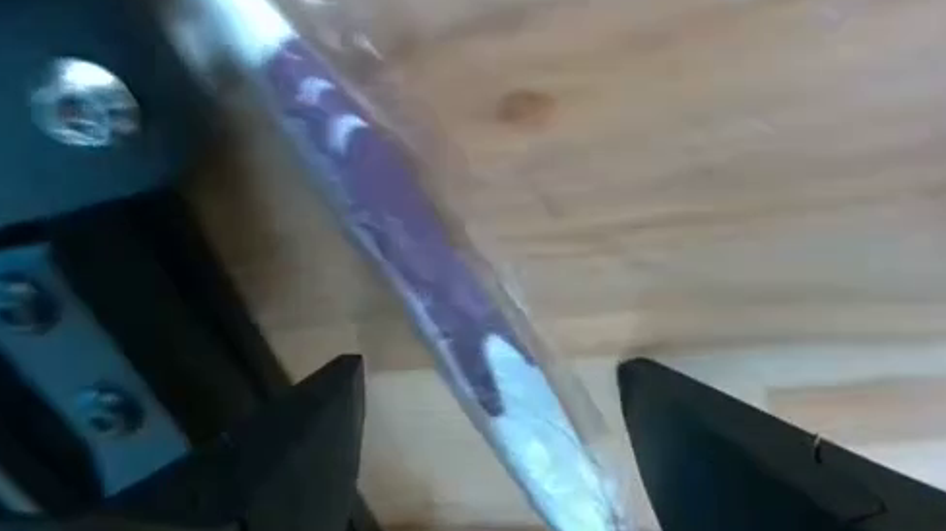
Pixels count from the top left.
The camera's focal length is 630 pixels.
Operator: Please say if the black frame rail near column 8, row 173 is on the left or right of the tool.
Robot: Left
